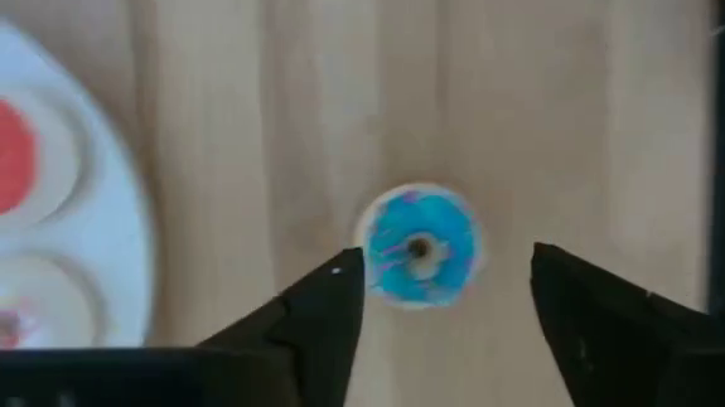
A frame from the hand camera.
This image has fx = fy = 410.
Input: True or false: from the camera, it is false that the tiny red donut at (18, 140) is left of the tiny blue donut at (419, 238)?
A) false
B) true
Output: A
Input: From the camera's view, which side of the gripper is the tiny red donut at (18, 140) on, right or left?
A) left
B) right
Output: A
